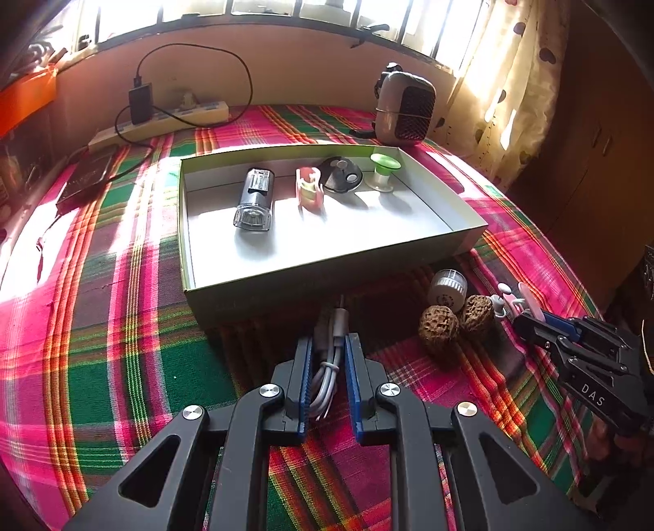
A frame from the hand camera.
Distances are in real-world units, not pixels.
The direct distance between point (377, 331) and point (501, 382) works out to 103 millimeters.
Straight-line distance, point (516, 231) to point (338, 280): 314 millimeters.
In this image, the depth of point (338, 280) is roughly 148 millimeters.
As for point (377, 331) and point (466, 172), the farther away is point (466, 172).
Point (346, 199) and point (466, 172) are 324 millimeters apart.
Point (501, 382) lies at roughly 137 millimeters from the camera.
